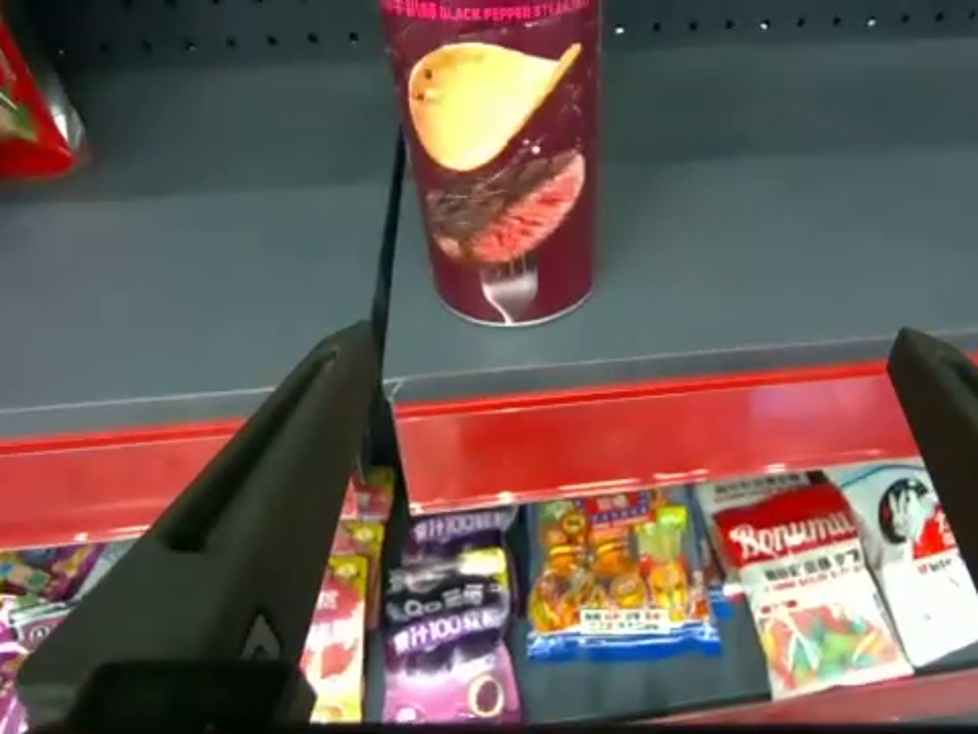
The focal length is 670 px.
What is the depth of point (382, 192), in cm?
31.8
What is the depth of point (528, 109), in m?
0.194
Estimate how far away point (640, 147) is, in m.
0.349
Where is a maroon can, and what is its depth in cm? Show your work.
Location: (492, 166)
Opposite edges: (412, 163), (598, 163)
Size in pixels = 598 - 412 = 186 px
Real size ≈ 6.0 cm
Depth = focal length · real size / size in pixels = 670 · 6.0 / 186 = 21.6 cm
